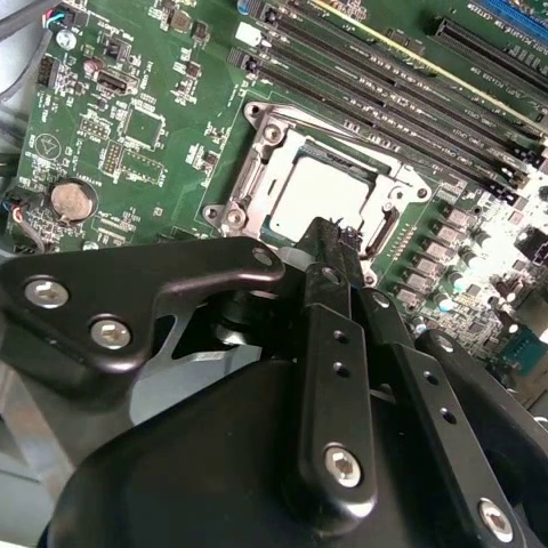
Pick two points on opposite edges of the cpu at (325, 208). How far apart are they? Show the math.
Physical span ≈ 4.2 cm
Endpoints: (283, 189), (358, 224)
Span in pixels = sqrt((358 - 283)^2 + (224 - 189)^2) = 83 px
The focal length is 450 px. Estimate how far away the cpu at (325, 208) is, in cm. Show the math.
Distance = focal length * physical span / span in pixels = 450 * 4.2 / 83 = 22.8 cm
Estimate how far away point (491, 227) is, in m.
0.243
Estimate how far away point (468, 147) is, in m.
0.220
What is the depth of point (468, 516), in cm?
6.3
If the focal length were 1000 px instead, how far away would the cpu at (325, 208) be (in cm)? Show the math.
Distance = focal length * physical span / span in pixels = 1000 * 4.2 / 83 = 50.6 cm
